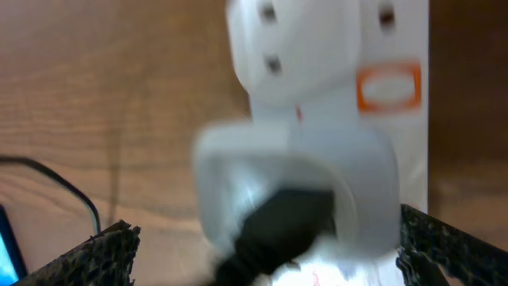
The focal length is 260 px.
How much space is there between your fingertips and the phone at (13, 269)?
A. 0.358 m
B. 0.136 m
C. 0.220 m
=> A.
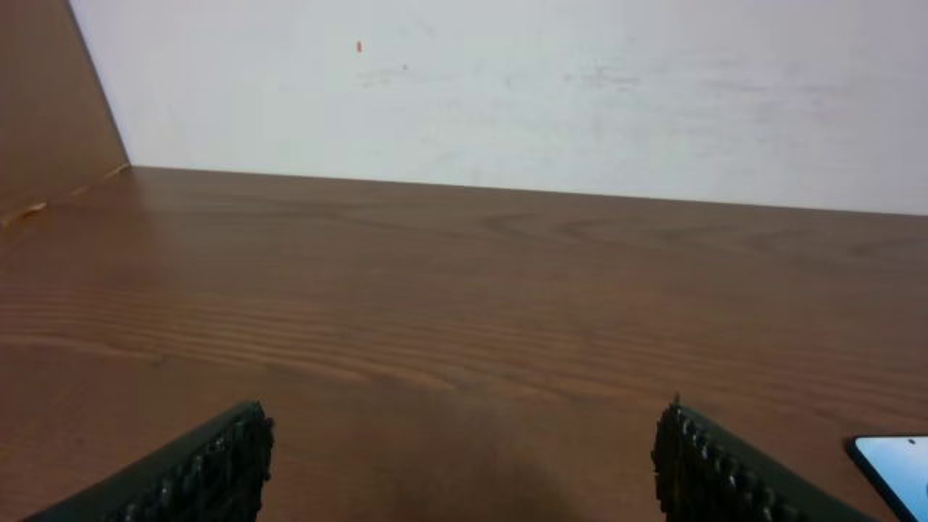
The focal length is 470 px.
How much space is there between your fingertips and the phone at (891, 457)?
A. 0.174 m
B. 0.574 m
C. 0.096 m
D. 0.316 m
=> D.
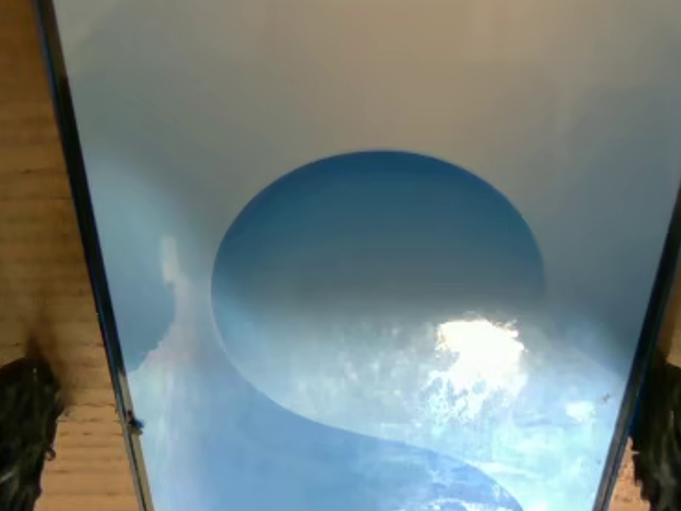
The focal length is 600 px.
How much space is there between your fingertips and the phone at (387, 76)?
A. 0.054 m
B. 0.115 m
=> A.
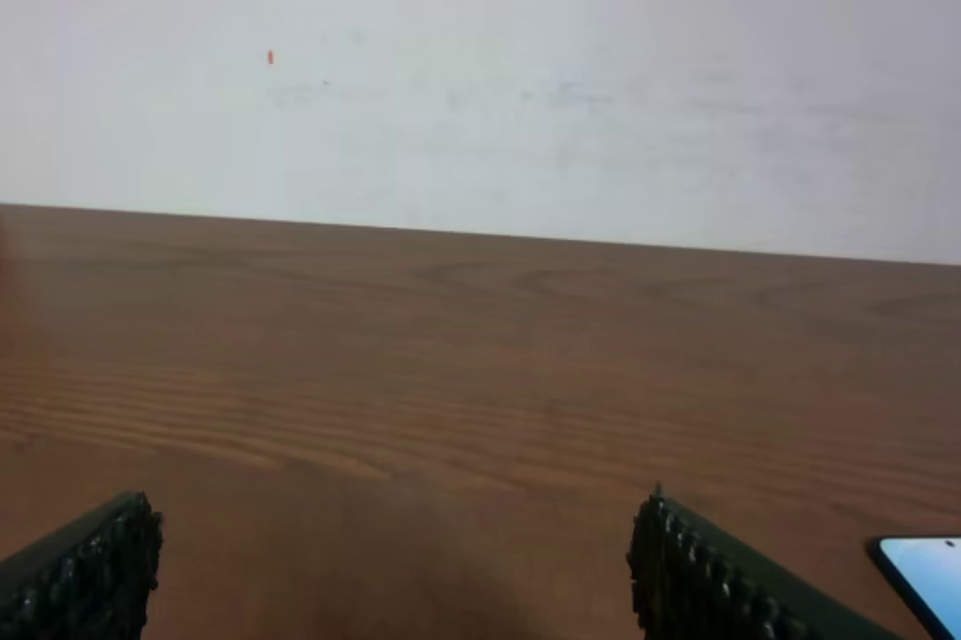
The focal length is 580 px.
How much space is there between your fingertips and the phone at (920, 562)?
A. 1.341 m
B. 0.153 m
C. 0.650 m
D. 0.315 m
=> D.
